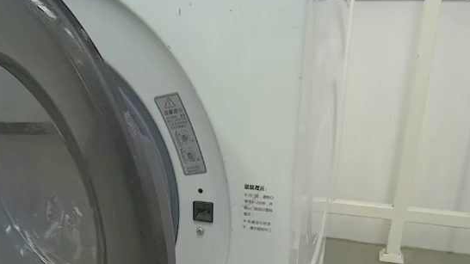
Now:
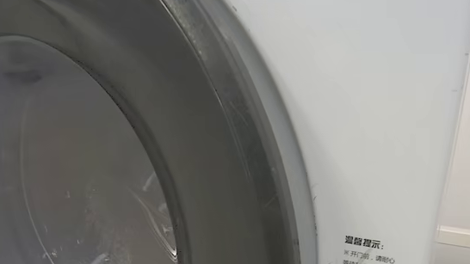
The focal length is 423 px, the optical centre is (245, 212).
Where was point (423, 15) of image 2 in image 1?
[267, 48]
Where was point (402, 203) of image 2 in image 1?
[266, 158]
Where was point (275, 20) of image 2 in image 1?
[185, 48]
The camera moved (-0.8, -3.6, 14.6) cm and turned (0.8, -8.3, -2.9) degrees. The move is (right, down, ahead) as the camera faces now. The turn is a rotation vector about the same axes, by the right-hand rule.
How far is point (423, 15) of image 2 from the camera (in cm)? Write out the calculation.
Match in image 1: (267, 48)
Lens distortion: small
Without the rotation = (267, 48) rotated by (-0.8, 8.3, 2.9) degrees = (337, 55)
Disparity in x = 337 − 423 = -86 px
Pixels from centre = 337 − 245 = 92 px
Depth = (focal length × move right − pixels from centre × move ahead) ÷ disparity = (423 × (-0.8) − 92 × 14.6) ÷ (-86) = (-338.4 − 1343.2) ÷ (-86) = -1681.6 ÷ (-86) = 19.6 cm
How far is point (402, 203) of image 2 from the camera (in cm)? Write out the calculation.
Match in image 1: (266, 158)
Lens distortion: small
Without the rotation = (266, 158) rotated by (-0.8, 8.3, 2.9) degrees = (331, 166)
Disparity in x = 331 − 402 = -71 px
Pixels from centre = 331 − 245 = 86 px
Depth = (focal length × move right − pixels from centre × move ahead) ÷ disparity = (423 × (-0.8) − 86 × 14.6) ÷ (-71) = (-338.4 − 1255.6) ÷ (-71) = -1594 ÷ (-71) = 22.5 cm
